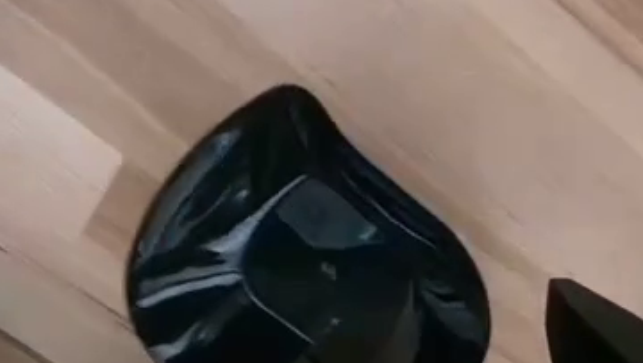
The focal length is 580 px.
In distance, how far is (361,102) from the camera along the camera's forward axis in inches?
5.57

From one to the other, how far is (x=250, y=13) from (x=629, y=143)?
93 mm

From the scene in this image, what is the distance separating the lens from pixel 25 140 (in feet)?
0.576

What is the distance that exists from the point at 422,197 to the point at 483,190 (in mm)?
16

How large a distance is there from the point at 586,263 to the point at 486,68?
2.27 inches

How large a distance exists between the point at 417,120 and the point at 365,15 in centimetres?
2.7

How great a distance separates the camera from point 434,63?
13.2 centimetres

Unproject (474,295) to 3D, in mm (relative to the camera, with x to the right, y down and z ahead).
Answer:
(35, 26, 129)

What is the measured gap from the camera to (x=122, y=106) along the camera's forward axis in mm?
162

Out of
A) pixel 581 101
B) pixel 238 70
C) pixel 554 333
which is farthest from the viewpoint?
pixel 238 70

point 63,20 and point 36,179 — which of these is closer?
point 63,20

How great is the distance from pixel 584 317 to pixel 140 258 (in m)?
0.104

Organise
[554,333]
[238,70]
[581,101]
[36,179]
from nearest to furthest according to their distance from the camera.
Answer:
[554,333]
[581,101]
[238,70]
[36,179]

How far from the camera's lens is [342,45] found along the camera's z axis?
137 millimetres

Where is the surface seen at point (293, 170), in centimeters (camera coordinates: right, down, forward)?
(-0.5, -0.2, 13.0)

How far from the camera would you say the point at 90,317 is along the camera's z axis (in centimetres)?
19.9

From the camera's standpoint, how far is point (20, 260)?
0.644 ft

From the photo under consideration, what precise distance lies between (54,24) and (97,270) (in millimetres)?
73

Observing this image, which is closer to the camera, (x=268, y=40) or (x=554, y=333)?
(x=554, y=333)

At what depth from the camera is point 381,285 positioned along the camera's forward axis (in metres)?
0.133

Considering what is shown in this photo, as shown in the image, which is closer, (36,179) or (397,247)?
(397,247)

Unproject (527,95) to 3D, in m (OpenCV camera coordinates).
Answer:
(0.048, -0.020, 0.128)

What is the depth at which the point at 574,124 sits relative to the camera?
0.418 feet
